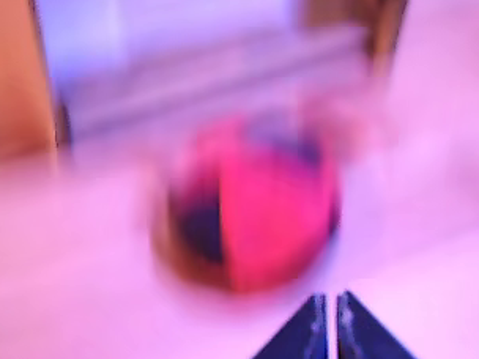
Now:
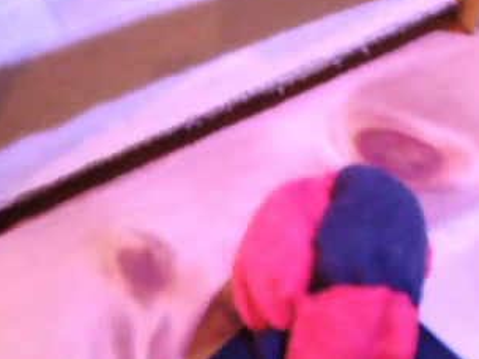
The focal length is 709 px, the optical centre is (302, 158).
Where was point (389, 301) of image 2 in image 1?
moved
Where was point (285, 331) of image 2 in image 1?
on the gripper
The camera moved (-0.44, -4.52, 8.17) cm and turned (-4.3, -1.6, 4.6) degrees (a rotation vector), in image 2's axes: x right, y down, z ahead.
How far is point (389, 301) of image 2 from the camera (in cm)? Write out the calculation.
In image 1: it moved, so can't triangulate
Depth by eye ≈ 10.0 cm
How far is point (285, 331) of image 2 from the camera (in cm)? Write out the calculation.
In image 1: it moves with the camera, so can't triangulate
Depth by eye ≈ 10.7 cm
